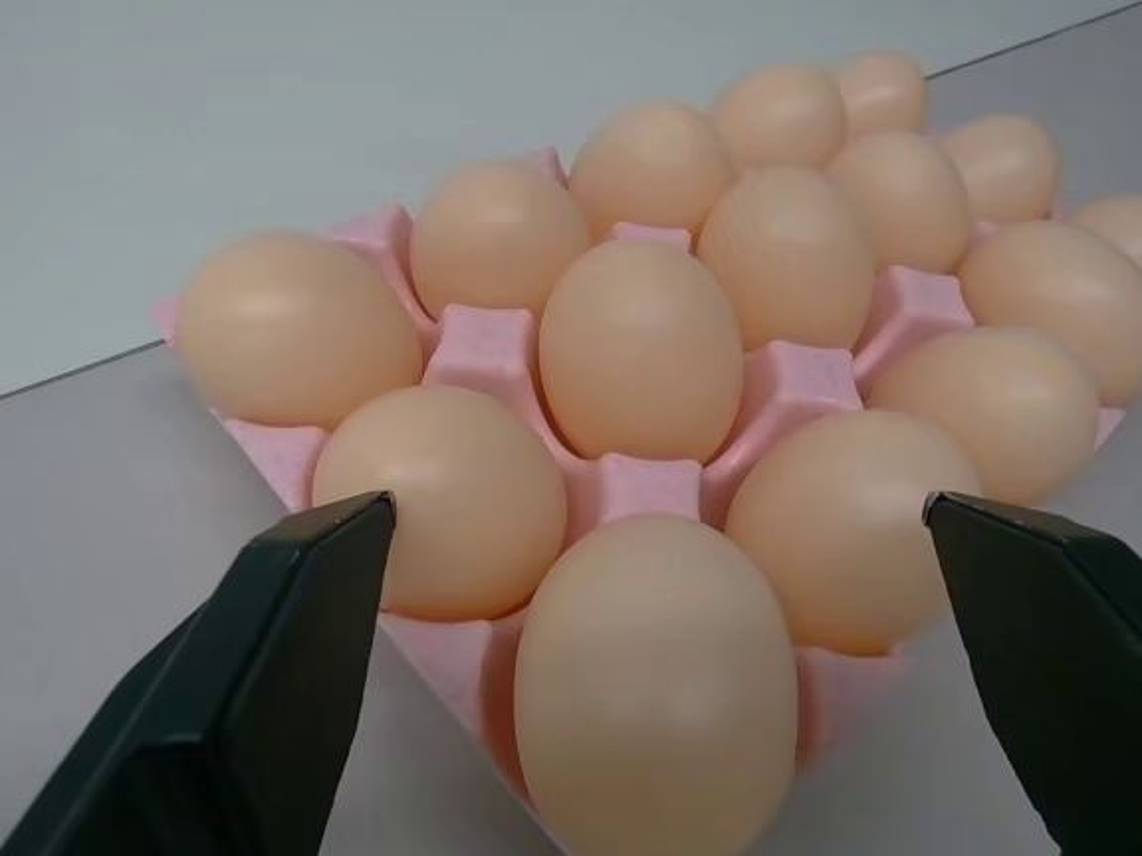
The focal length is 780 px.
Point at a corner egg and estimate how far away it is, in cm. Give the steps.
Position in the image: (655, 696)
Edges: (516, 700), (796, 700)
Size in pixels = 796 − 516 = 280 px
True size ≈ 3.4 cm
Depth = focal length × true size ÷ size in pixels = 780 × 3.4 ÷ 280 = 9.5 cm
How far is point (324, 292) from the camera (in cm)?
13.2
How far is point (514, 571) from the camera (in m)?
0.118
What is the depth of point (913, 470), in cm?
11.9
